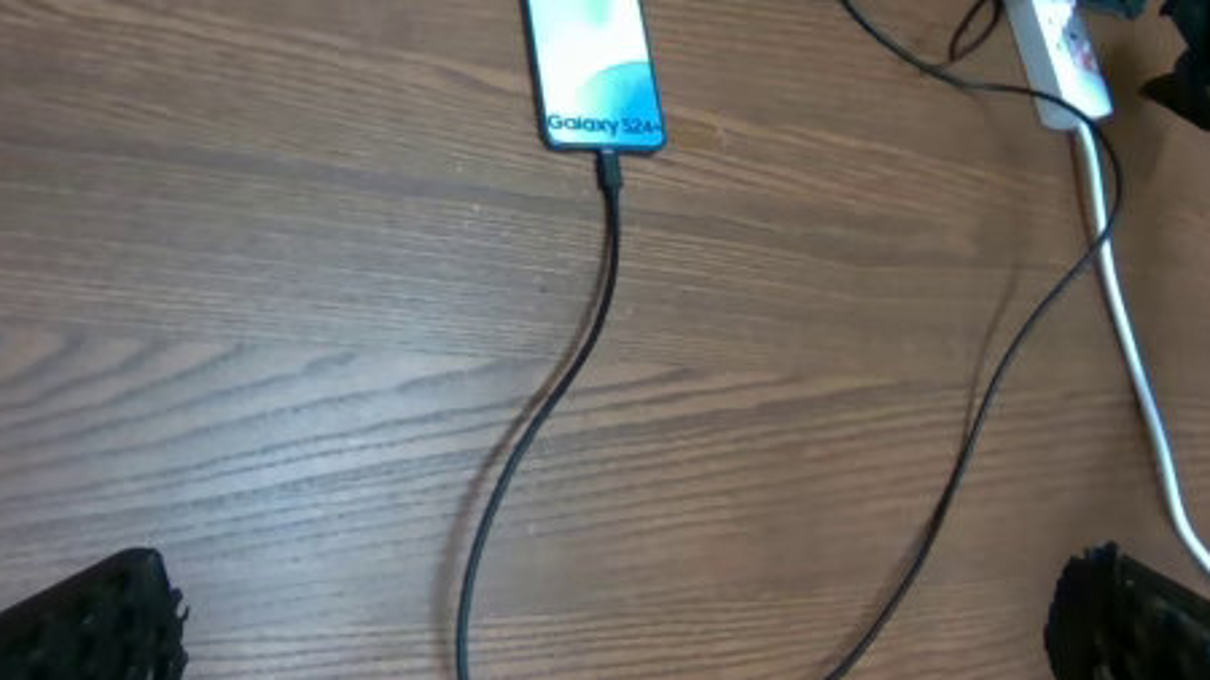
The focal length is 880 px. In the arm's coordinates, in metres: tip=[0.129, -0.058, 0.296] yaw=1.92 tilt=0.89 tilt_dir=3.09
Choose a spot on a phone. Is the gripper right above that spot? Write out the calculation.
Phone: at (600, 106)
Spot straight below the gripper: (267, 594)
Offset right in the image ≈ 0.141 m
Offset up in the image ≈ 0.262 m
Image right, in the arm's axes = (cos(yaw), sin(yaw)) = (cos(1.92), sin(1.92)) = (-0.342, 0.940)
Image up, in the arm's axes = (-sin(yaw), cos(yaw)) = (-0.940, -0.342)
Move = offset right · image right + offset up · image up = 0.141 · (-0.342, 0.940) + 0.262 · (-0.940, -0.342) = (-0.295, 0.043) m
Target = tip + move = (0.129, -0.058) + (-0.295, 0.043) = (-0.166, -0.015) m
Distance to move = √((-0.295)² + 0.043²) = 0.298 m
Lined up (within 0.02 m)? 0.298 ≥ 0.02, so no
